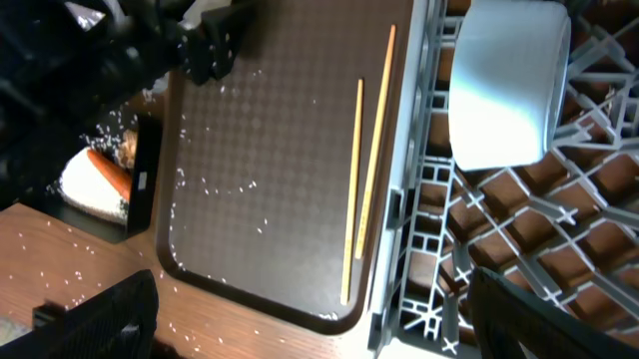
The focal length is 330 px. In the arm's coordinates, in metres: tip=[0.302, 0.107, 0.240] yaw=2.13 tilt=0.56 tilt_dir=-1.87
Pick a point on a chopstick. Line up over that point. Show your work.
Chopstick: pixel (391, 38)
Spot straight below the gripper: (397, 221)
Error right in the picture ~ -0.019 m
Error up in the picture ~ 0.171 m
Picture right, in the arm's axes = (cos(yaw), sin(yaw)) = (cos(2.13), sin(2.13)) = (-0.531, 0.848)
Picture up, in the arm's axes = (-sin(yaw), cos(yaw)) = (-0.848, -0.531)
Move = error right * picture right + error up * picture up = -0.019 * (-0.531, 0.848) + 0.171 * (-0.848, -0.531) = (-0.135, -0.107) m
Target = tip + move = (0.302, 0.107) + (-0.135, -0.107) = (0.167, 0.000) m
Length of the move = sqrt((-0.135)**2 + (-0.107)**2) = 0.172 m
Lined up already (within 0.02 m)? 0.172 >= 0.02, so no
